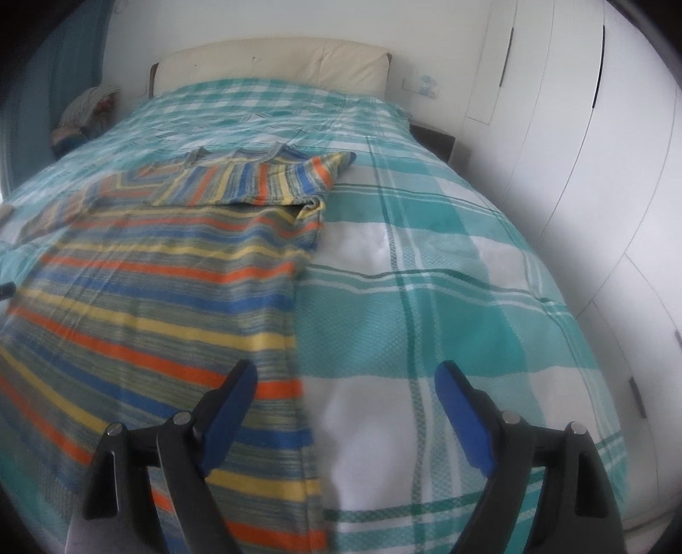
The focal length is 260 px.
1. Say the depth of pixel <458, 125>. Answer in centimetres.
148.6
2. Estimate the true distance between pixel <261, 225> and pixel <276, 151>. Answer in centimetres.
22.7
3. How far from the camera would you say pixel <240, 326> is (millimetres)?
149
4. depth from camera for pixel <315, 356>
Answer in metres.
0.147
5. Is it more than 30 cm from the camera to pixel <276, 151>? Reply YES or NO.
YES
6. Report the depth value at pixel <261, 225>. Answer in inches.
8.7
